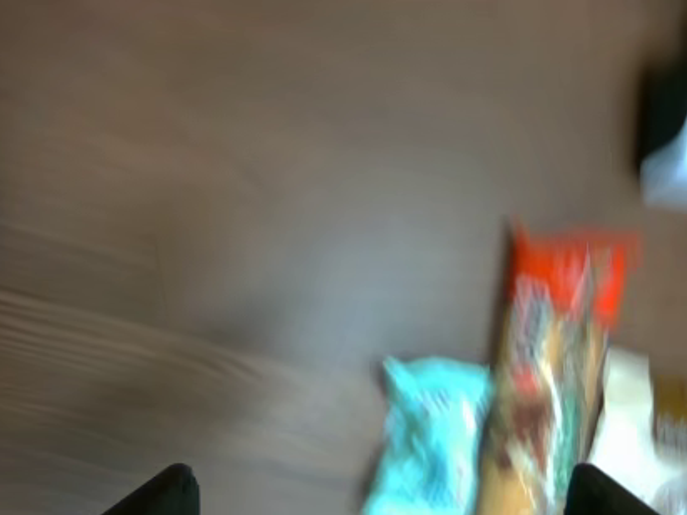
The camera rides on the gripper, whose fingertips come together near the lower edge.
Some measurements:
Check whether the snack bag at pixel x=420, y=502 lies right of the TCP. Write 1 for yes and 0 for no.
1
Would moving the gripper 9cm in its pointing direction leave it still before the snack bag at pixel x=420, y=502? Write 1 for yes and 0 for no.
1
